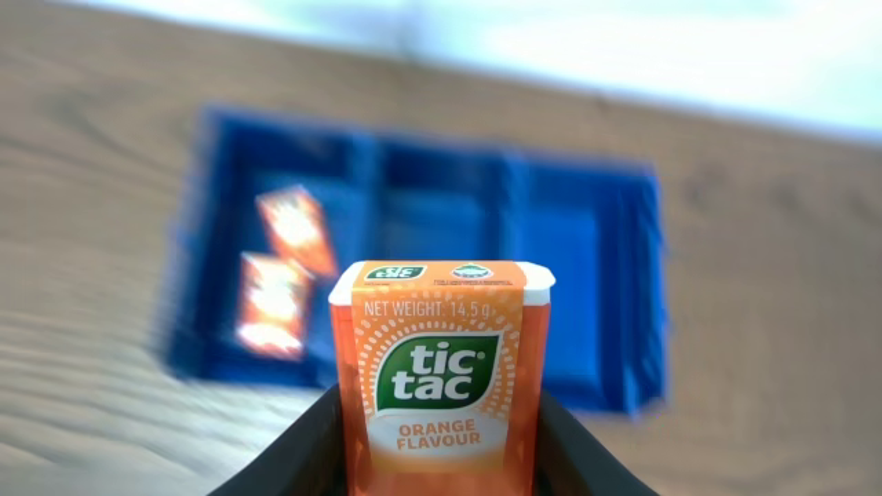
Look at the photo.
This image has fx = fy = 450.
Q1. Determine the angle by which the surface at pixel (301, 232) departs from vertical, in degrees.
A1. approximately 84°

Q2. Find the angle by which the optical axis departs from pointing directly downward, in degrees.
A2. approximately 17°

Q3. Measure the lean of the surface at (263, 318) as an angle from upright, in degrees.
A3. approximately 69°

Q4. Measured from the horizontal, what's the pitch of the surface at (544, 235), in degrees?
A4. approximately 3°

